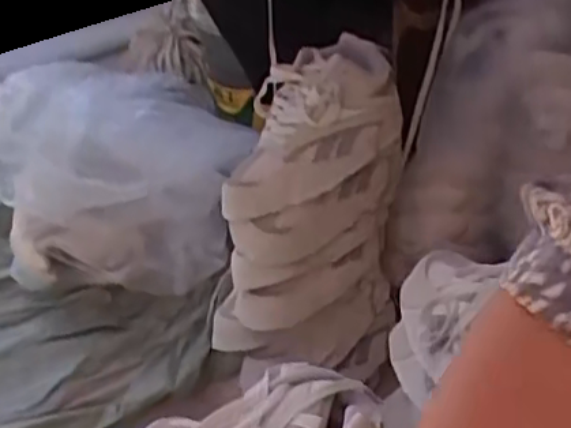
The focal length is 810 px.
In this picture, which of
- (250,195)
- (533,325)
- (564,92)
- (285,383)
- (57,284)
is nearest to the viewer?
(533,325)

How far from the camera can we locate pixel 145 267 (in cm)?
103.5

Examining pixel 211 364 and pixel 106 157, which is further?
pixel 106 157

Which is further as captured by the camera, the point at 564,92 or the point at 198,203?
the point at 198,203

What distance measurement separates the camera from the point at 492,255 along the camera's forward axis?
904 millimetres

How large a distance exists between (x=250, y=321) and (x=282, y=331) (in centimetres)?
3.8

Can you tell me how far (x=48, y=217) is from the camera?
1.056 m

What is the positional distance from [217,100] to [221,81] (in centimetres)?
5.3

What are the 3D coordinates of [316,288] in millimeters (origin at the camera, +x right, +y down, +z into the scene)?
(33, 79, 863)

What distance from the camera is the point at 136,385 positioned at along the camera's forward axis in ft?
3.087

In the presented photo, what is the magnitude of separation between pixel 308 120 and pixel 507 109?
261 mm

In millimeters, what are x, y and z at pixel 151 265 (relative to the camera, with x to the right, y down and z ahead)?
(-171, 65, 1039)

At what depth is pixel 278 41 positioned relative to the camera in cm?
102.7

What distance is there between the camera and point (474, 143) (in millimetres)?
1005

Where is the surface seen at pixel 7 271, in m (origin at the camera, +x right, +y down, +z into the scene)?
(-0.383, 0.080, 1.117)

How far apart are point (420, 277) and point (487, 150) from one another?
0.371 m

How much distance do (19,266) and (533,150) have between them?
0.683 m

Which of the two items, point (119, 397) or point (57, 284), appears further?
point (57, 284)

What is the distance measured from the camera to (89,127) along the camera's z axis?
1.106 m

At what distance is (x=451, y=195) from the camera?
1020mm

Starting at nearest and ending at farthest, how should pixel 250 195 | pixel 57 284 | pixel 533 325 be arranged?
pixel 533 325
pixel 250 195
pixel 57 284

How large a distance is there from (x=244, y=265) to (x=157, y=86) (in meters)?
0.416

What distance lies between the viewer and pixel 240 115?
127.5 cm
